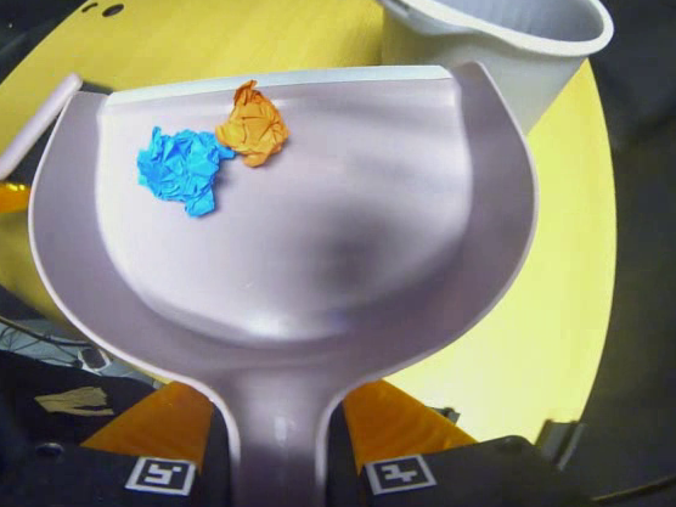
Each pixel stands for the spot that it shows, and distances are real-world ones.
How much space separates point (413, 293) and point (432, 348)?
3.7 cm

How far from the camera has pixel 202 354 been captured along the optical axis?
13.2cm

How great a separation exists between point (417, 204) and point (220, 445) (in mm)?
122

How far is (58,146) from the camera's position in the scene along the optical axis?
12.8cm

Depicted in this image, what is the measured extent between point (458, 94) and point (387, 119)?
3.8cm

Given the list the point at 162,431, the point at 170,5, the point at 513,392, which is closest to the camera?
the point at 162,431

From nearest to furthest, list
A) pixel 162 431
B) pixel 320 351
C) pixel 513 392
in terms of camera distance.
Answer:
pixel 162 431 → pixel 320 351 → pixel 513 392

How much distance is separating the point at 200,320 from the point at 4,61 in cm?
94.3

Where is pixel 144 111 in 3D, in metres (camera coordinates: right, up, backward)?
(-0.090, 0.074, -0.154)

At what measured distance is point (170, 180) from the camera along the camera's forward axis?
0.506ft

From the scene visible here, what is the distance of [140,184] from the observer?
0.156 meters

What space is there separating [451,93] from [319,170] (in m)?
0.074

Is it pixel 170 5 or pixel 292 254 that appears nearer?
pixel 292 254

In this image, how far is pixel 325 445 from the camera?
3.71 inches

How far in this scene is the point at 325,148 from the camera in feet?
0.522

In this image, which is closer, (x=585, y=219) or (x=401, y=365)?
(x=401, y=365)

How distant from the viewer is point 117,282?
141 mm

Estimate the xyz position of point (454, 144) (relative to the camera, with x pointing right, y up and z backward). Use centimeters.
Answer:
(5.2, 5.1, -15.7)

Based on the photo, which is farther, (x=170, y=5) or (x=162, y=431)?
(x=170, y=5)

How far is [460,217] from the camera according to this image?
15.4cm

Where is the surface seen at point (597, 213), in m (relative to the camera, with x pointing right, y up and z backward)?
(0.290, 0.034, -0.359)

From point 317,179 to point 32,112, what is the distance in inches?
18.56

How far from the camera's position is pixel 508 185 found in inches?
5.32
